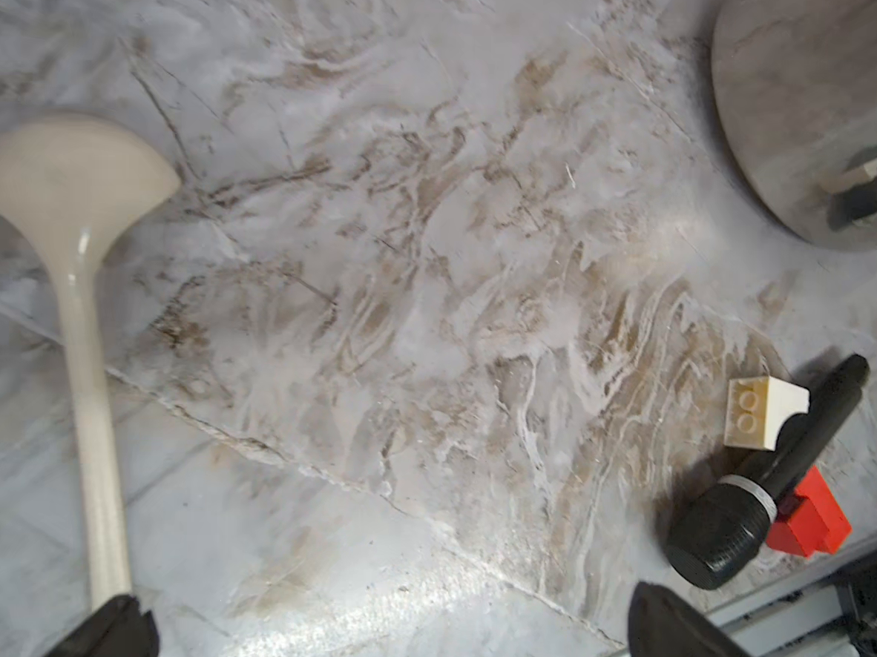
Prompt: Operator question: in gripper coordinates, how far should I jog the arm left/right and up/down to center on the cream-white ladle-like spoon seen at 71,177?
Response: The gripper should go 6.1in left and 1.7in up.

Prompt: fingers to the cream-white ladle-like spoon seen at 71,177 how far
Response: 9.6in away.

